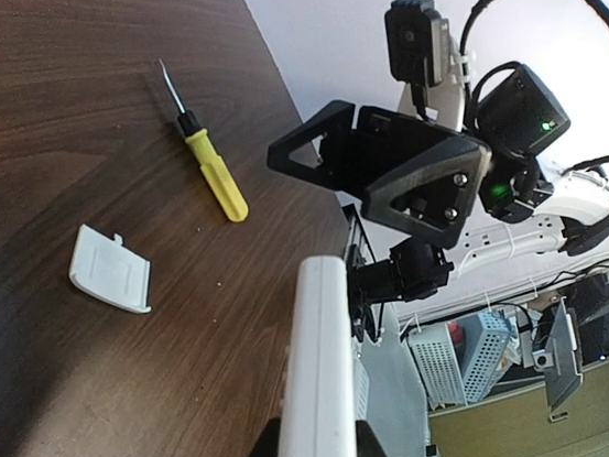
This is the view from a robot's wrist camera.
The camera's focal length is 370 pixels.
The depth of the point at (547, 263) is 27.4 inches.
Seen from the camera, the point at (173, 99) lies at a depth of 10.4 inches.
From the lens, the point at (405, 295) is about 20.5 inches away.
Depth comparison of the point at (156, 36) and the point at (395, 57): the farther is the point at (156, 36).
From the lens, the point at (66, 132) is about 6.7 inches away.
